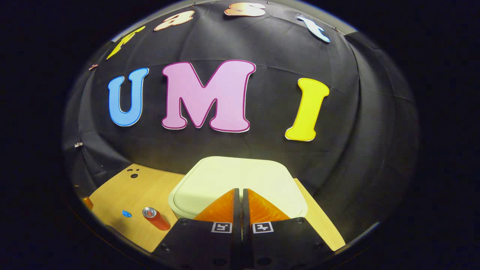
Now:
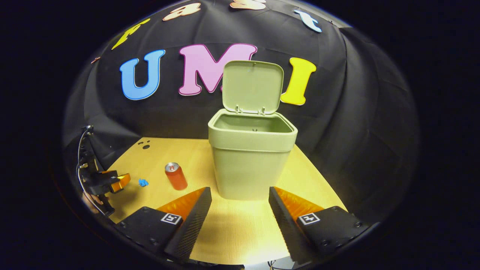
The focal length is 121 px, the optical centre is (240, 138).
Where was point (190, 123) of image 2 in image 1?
[178, 159]
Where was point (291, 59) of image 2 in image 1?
[299, 80]
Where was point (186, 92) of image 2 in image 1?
[170, 125]
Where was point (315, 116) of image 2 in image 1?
[326, 150]
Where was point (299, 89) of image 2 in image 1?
[308, 120]
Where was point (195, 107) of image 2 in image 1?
[182, 143]
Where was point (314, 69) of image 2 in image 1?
[327, 92]
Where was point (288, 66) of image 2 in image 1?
[296, 90]
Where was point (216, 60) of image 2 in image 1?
[203, 84]
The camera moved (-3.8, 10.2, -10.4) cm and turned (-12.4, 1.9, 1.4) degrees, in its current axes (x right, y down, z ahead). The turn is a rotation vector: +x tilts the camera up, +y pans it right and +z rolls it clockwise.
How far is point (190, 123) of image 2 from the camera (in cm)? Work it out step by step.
Match in image 1: (178, 159)
Lens distortion: too large to triangulate
Estimated depth ~ 61.4 cm
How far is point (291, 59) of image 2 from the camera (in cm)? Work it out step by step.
Match in image 1: (299, 80)
Lens distortion: too large to triangulate
Estimated depth ~ 40.7 cm
